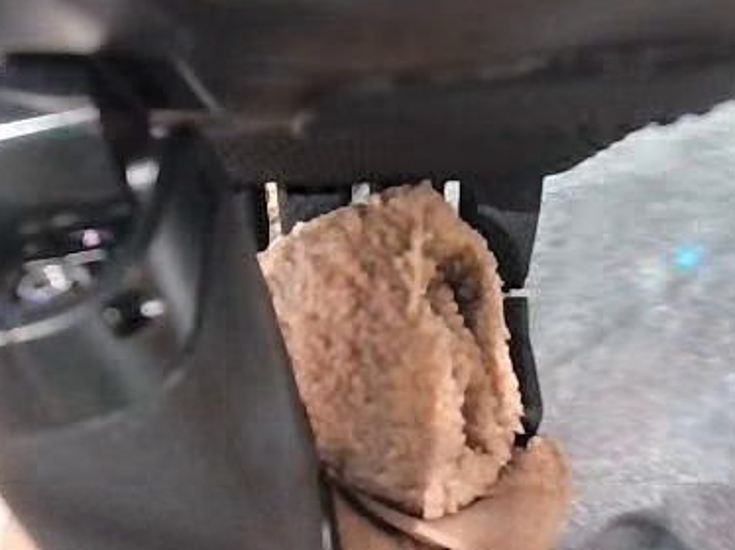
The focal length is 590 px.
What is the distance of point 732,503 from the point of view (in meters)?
0.437

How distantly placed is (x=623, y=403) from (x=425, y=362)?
0.433 metres

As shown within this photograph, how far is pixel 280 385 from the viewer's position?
2.97 inches

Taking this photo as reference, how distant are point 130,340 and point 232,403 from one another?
1.5cm

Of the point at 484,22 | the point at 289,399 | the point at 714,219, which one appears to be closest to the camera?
the point at 484,22

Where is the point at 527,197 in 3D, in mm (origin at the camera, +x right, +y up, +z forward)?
(29, 14, 111)

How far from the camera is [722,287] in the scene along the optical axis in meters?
0.443

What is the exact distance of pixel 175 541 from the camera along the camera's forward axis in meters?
0.069

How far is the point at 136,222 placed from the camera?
5.4 cm

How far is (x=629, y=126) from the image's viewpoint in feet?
0.228

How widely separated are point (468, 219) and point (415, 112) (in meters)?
0.045

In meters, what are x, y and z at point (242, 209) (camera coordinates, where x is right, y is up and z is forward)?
(-0.016, 0.008, 0.075)

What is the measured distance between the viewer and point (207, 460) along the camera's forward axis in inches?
2.54

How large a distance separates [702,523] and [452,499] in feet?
1.480

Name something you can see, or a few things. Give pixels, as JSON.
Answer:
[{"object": "cloth", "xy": [401, 380]}]

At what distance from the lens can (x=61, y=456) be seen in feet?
0.190

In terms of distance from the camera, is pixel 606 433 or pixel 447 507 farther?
pixel 606 433

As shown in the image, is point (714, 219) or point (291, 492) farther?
point (714, 219)
